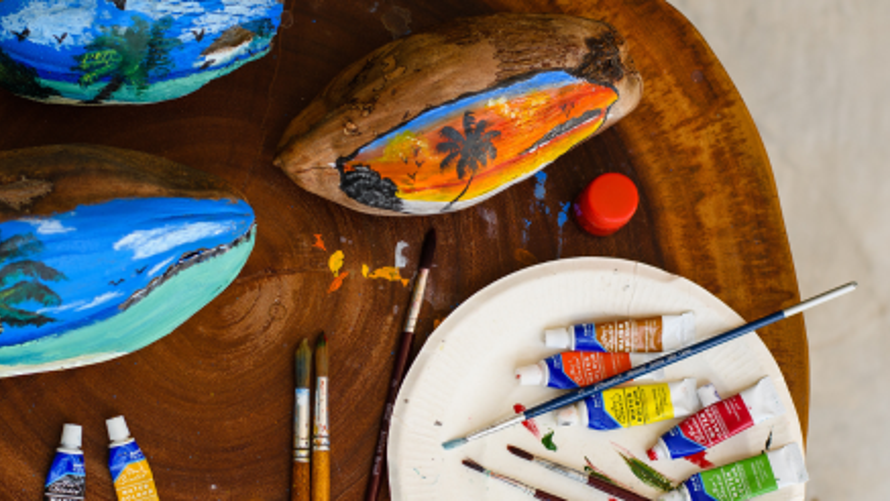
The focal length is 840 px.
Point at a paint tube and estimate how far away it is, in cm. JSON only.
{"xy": [626, 335], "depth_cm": 38.6}
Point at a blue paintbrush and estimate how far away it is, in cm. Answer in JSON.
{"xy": [654, 367], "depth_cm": 38.1}
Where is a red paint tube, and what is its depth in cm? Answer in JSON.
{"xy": [719, 422], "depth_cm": 38.3}
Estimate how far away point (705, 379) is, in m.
0.396
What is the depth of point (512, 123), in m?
0.340
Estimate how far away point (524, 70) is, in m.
0.340
